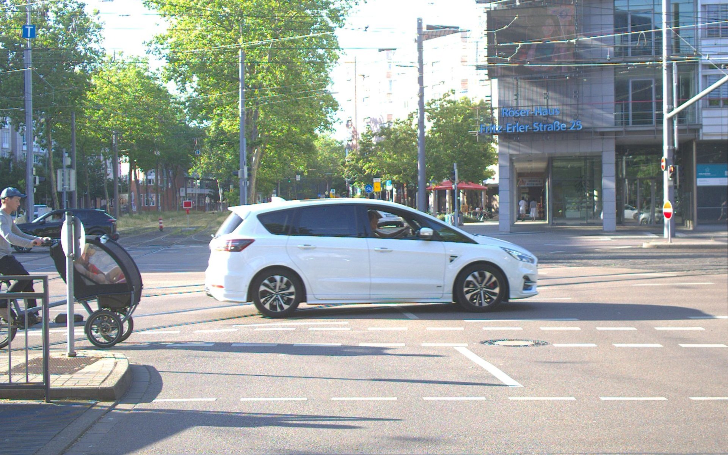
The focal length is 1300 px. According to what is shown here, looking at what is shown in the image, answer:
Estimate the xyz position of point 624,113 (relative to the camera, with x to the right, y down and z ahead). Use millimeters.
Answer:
(12664, -5242, 62515)

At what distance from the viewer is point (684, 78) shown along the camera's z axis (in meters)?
57.9

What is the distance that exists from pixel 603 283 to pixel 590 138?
128 feet

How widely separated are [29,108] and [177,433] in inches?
2488

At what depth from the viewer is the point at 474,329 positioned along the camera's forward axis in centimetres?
1615

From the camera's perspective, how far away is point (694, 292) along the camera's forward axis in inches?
857

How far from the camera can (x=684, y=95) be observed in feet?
191

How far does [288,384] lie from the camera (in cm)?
1122

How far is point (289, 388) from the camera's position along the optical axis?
11.0 m

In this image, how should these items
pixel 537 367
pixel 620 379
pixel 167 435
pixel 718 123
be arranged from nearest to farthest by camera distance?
pixel 167 435
pixel 620 379
pixel 537 367
pixel 718 123

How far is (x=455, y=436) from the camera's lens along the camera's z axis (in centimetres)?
871

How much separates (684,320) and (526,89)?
4807cm

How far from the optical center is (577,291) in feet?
74.4

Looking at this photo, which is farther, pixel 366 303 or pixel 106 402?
pixel 366 303

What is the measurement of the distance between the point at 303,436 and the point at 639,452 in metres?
2.22

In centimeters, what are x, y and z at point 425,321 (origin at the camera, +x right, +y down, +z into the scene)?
(85, 129, 1708)

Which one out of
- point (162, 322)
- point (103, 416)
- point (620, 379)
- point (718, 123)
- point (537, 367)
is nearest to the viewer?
point (103, 416)

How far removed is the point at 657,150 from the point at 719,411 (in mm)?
59165

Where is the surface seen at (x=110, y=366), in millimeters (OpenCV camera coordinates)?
(-2243, 1268, 11599)

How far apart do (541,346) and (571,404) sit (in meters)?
4.08

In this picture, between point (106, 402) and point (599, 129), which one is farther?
point (599, 129)

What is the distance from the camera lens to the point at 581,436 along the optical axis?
8614 millimetres

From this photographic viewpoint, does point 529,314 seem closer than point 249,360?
No
